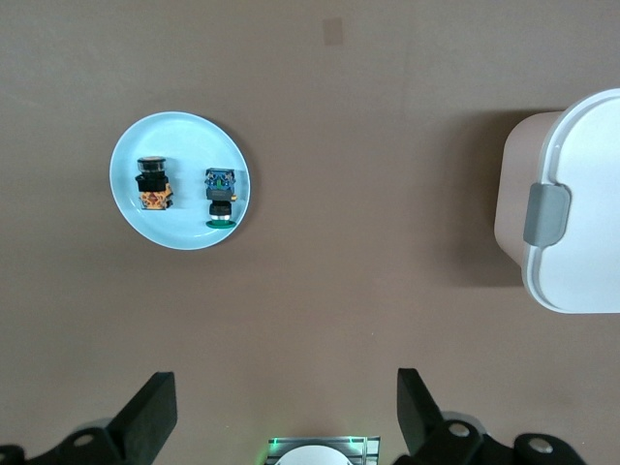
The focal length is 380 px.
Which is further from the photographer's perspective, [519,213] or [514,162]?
[514,162]

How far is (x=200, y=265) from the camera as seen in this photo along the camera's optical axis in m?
0.555

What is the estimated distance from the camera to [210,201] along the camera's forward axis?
52.2 centimetres

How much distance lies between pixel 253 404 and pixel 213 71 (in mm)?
521

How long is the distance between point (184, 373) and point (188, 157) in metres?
0.352

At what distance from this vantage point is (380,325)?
1.938 feet

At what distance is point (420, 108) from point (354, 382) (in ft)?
1.434

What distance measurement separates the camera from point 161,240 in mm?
527

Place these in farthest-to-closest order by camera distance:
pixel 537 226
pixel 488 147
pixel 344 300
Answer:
pixel 344 300 → pixel 488 147 → pixel 537 226

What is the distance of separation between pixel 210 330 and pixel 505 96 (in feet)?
1.765

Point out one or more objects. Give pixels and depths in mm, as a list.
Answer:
- light blue plate (185,226): 532 mm
- white box (581,203): 365 mm
- orange switch (153,185): 486 mm
- small blue-and-green component (220,196): 492 mm

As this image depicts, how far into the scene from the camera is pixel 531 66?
0.474 metres

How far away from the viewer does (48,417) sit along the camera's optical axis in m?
0.638

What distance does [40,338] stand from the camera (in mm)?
590

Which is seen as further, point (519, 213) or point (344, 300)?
point (344, 300)

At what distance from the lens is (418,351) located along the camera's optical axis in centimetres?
60.6

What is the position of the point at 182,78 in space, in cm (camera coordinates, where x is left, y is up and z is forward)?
(16.6, 20.1, 47.5)

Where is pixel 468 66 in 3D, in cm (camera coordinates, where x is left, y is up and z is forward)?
(-19.7, 21.7, 47.4)
